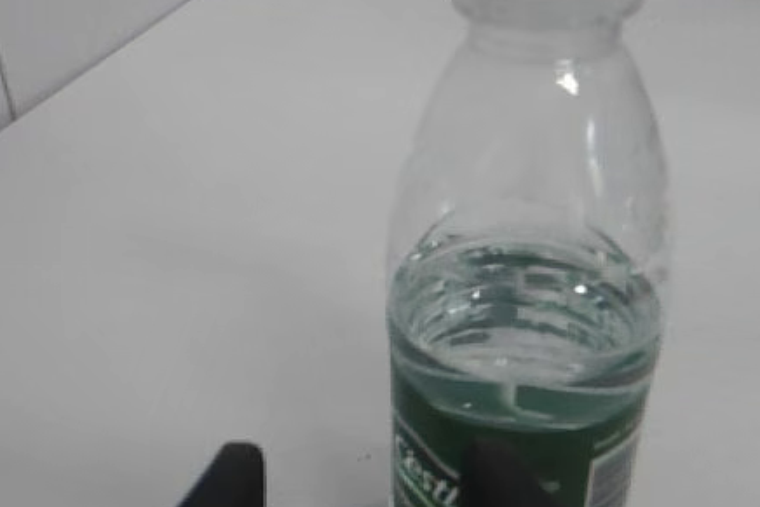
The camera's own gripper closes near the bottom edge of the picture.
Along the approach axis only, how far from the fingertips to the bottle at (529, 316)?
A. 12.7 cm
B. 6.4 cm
B
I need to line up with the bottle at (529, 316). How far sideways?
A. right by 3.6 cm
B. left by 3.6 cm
A
